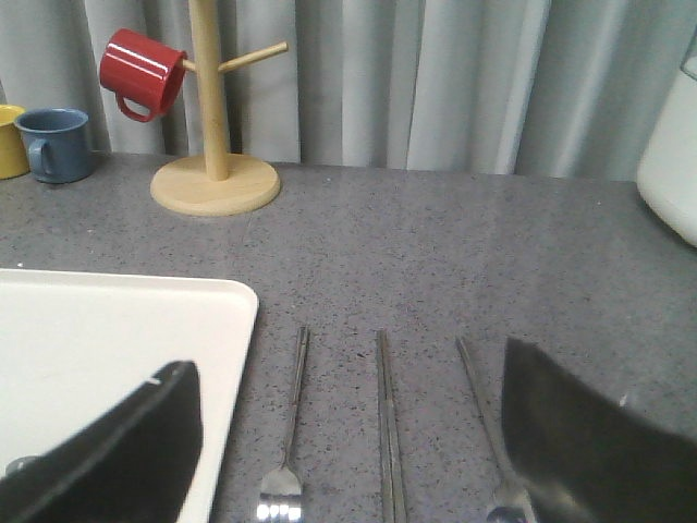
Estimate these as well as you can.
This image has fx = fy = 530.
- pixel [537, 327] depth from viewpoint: 18.2 in.
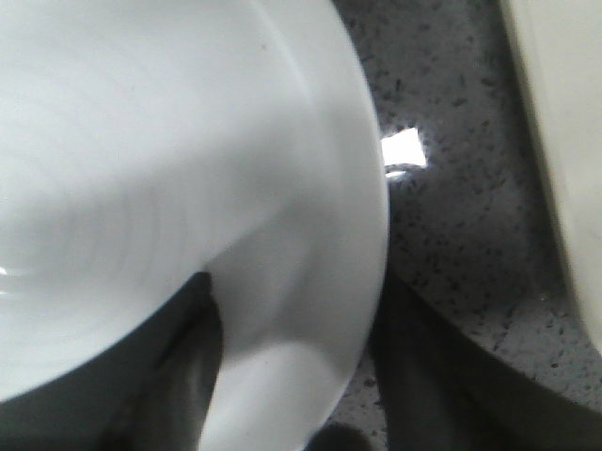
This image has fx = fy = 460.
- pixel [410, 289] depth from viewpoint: 4.2 in.
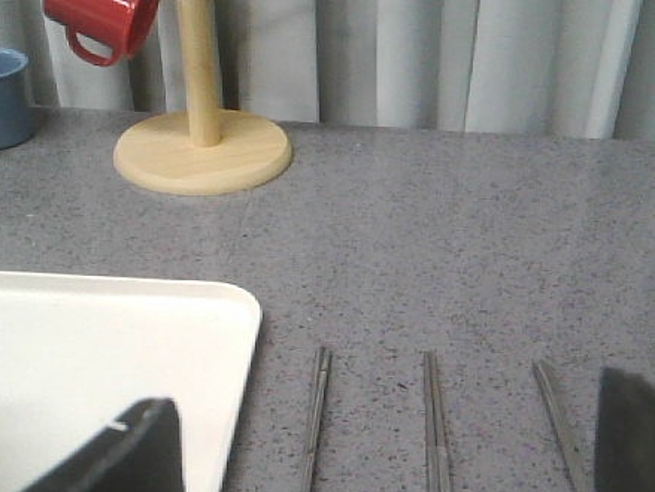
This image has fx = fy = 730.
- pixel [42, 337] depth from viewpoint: 17.7 in.
